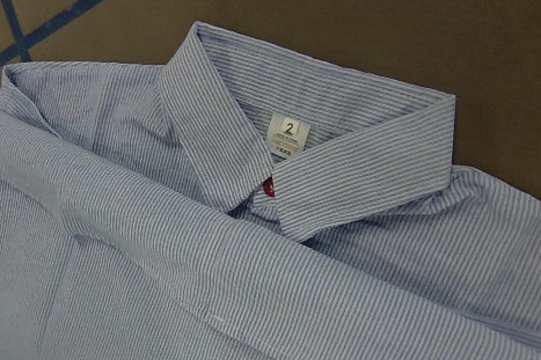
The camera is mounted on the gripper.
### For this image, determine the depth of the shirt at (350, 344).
28.6 centimeters

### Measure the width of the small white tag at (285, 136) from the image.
2.3 centimeters

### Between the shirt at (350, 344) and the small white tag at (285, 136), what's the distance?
12.4 centimeters

